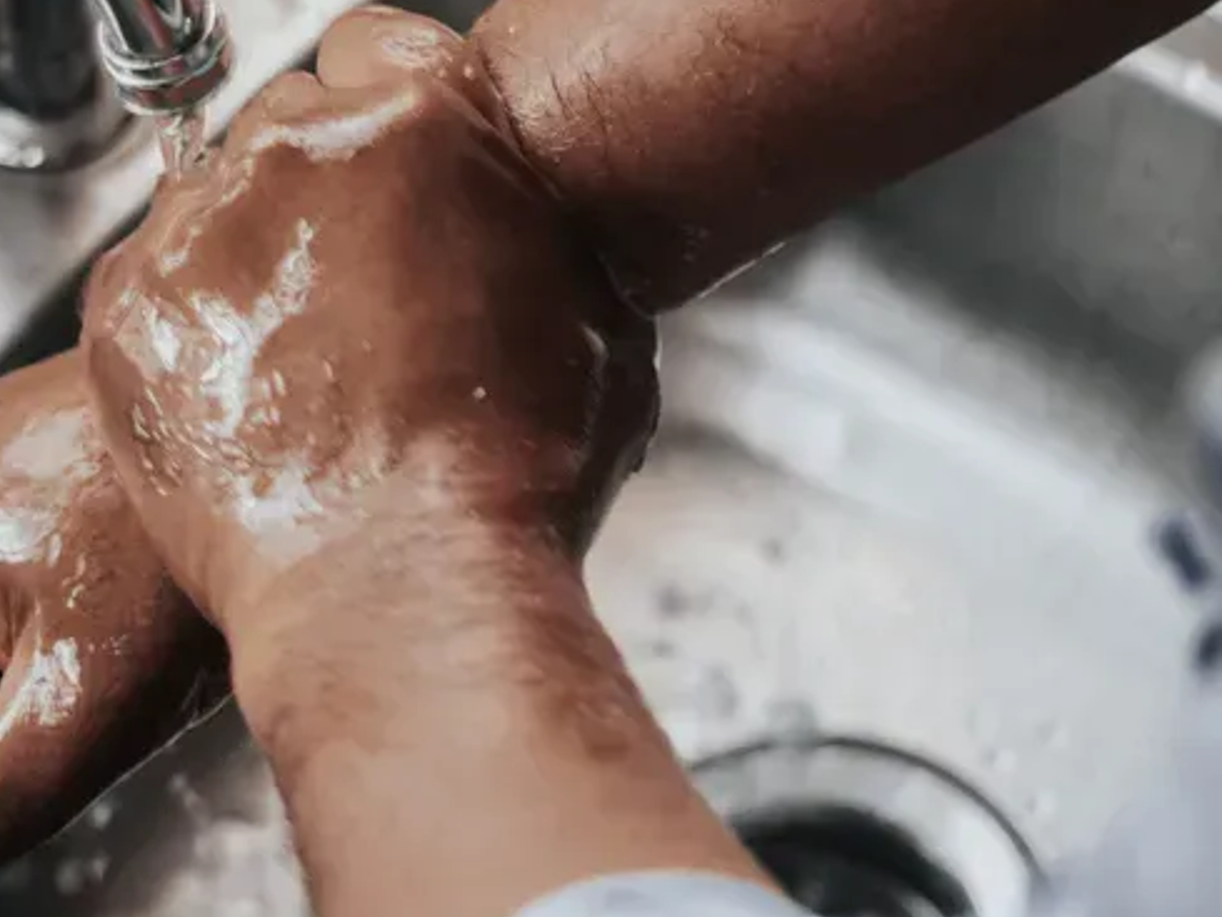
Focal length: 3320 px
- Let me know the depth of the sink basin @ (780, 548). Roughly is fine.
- 0.96 meters
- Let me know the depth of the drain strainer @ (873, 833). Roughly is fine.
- 0.91 meters
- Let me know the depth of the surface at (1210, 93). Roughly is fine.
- 0.91 meters
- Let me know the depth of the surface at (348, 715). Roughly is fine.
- 0.63 meters
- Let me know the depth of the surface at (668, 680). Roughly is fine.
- 0.93 meters
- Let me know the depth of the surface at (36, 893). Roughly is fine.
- 0.85 meters
